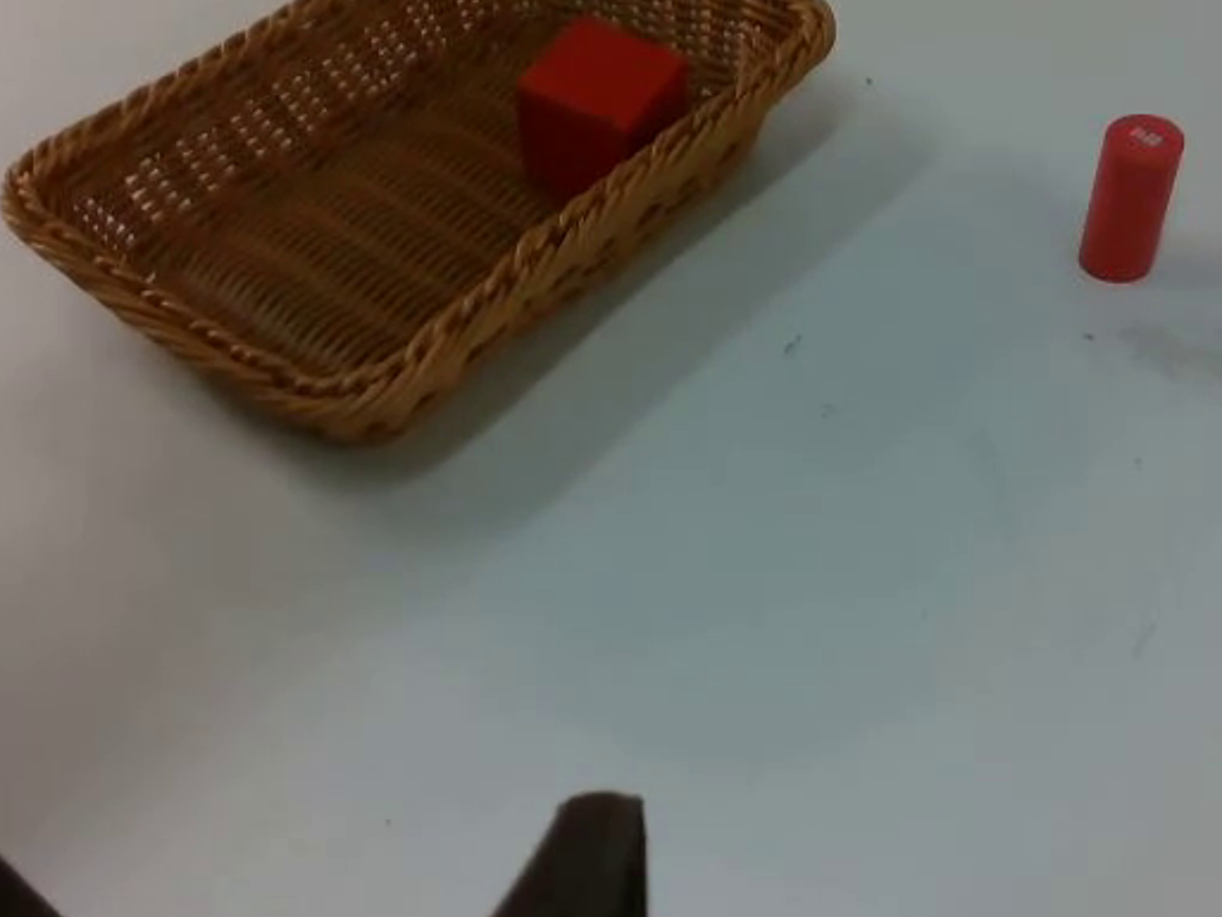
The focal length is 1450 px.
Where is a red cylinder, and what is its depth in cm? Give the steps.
Pixel: (1144, 146)
Edge pixels: (1112, 280), (1150, 117)
Apparent size = sqrt((1150 - 1112)^2 + (280 - 117)^2) = 167 px
Physical size ≈ 6.4 cm
Distance from the camera = focal length * physical size / apparent size = 1450 * 6.4 / 167 = 55.6 cm
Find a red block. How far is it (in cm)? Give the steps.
Pixel: (603, 89)
Edge pixels: (527, 168), (652, 43)
Apparent size = sqrt((652 - 527)^2 + (168 - 43)^2) = 177 px
Physical size ≈ 7.0 cm
Distance from the camera = focal length * physical size / apparent size = 1450 * 7.0 / 177 = 57.3 cm
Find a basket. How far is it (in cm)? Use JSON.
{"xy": [308, 208], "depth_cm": 60.0}
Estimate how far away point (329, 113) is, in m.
0.619
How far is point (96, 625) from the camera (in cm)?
48.2
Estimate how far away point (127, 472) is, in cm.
52.7
